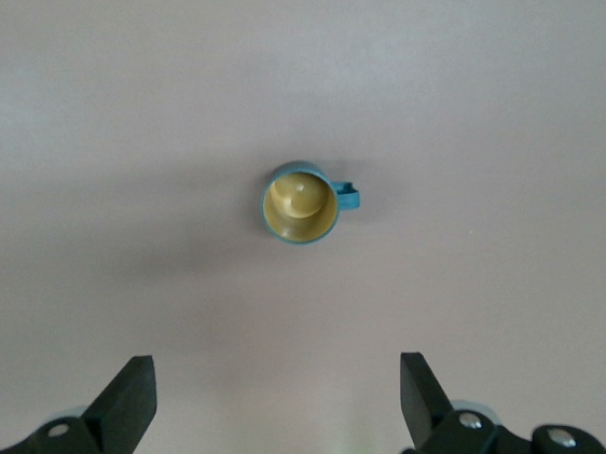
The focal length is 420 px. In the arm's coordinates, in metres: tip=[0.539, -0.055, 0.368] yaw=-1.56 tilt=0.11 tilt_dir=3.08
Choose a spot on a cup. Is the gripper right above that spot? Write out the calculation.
Cup: at (301, 203)
Where the gripper would land: (296, 193)
Gap right in the picture ≈ 0.007 m
Gap up in the picture ≈ -0.012 m
Picture right, in the arm's axes = (cos(yaw), sin(yaw)) = (cos(-1.56), sin(-1.56)) = (0.011, -1.000)
Picture up, in the arm's axes = (-sin(yaw), cos(yaw)) = (1.000, 0.011)
Move = gap right · picture right + gap up · picture up = 0.007 · (0.011, -1.000) + (-0.012) · (1.000, 0.011) = (-0.012, -0.007) m
Goal = tip + move = (0.539, -0.055) + (-0.012, -0.007) = (0.527, -0.062) m
Distance to move = √((-0.012)² + (-0.007)²) = 0.014 m
Lined up (within 0.02 m)? 0.014 < 0.02, so yes
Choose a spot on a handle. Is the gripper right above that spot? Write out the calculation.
Handle: at (347, 194)
Where the gripper would land: (296, 193)
Gap right in the picture ≈ 0.057 m
Gap up in the picture ≈ 0.009 m
Picture right, in the arm's axes = (cos(yaw), sin(yaw)) = (cos(-1.56), sin(-1.56)) = (0.011, -1.000)
Picture up, in the arm's axes = (-sin(yaw), cos(yaw)) = (1.000, 0.011)
Move = gap right · picture right + gap up · picture up = 0.057 · (0.011, -1.000) + 0.009 · (1.000, 0.011) = (0.010, -0.057) m
Goal = tip + move = (0.539, -0.055) + (0.010, -0.057) = (0.549, -0.112) m
Distance to move = √(0.010² + (-0.057)²) = 0.058 m
Lined up (within 0.02 m)? 0.058 ≥ 0.02, so no
